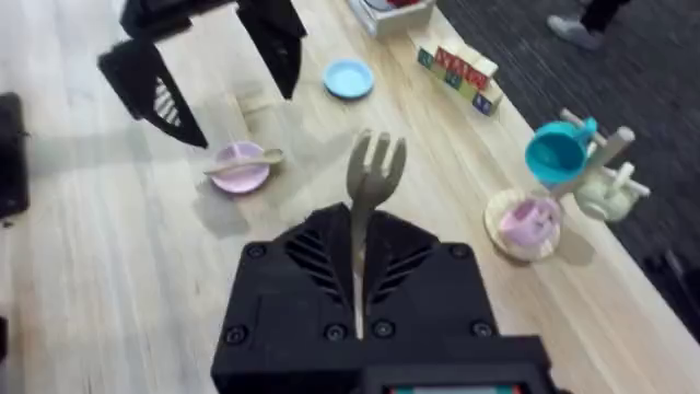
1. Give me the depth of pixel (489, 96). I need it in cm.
60.6 centimetres
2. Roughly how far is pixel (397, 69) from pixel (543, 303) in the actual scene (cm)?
41.1 centimetres
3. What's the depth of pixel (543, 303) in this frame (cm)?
49.0 centimetres
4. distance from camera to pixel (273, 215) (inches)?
20.5 inches
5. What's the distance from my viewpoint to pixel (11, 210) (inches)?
19.2 inches
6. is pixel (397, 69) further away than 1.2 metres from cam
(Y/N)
N
